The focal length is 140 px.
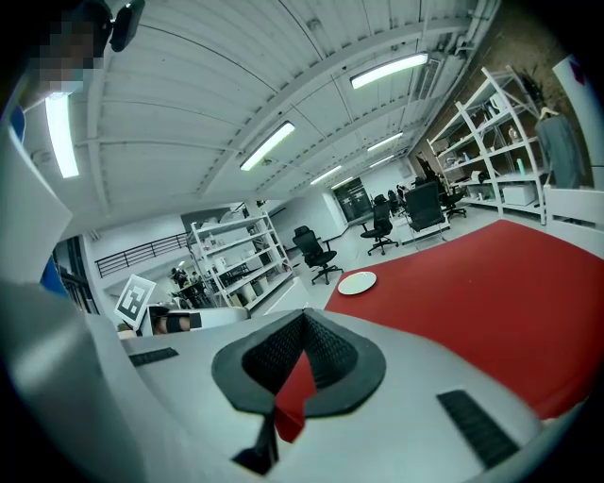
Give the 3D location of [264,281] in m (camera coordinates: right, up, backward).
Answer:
(-0.844, -0.882, -3.023)

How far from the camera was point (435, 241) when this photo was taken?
5.899 ft

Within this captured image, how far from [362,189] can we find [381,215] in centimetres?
247.1

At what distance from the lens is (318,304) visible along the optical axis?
1.944m

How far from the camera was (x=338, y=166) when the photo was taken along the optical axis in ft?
13.981

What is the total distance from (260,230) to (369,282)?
11.955ft

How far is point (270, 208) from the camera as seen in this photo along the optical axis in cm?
520.0

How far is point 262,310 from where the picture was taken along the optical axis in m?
2.483

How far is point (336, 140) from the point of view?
285.4cm

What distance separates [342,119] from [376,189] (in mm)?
2864

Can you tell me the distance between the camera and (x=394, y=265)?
0.500m

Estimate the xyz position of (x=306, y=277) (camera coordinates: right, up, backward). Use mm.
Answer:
(76, -825, -3187)

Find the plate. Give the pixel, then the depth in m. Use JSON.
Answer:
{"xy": [358, 282], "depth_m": 0.509}

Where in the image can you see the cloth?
(472,284)

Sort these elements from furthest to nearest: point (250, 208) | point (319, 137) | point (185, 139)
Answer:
point (250, 208) > point (319, 137) > point (185, 139)

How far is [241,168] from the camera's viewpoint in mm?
2164

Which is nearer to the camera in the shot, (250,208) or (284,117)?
(284,117)

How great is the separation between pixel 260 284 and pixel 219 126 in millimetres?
2914

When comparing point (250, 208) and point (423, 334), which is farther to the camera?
point (250, 208)
